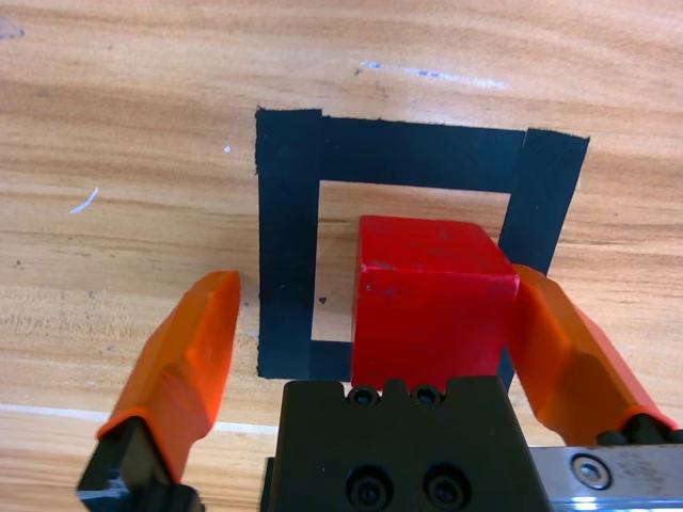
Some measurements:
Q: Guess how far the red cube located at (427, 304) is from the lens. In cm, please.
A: 10.6 centimetres
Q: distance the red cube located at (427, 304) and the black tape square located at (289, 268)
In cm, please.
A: 5.9 centimetres
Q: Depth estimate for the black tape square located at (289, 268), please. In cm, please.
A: 14.9 centimetres
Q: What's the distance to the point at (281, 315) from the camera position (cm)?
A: 15.8 centimetres
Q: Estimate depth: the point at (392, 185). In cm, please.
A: 13.6 centimetres
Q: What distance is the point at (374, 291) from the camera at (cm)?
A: 10.6 centimetres
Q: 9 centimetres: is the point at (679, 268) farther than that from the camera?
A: yes
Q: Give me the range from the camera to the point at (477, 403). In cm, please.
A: 6.6 centimetres
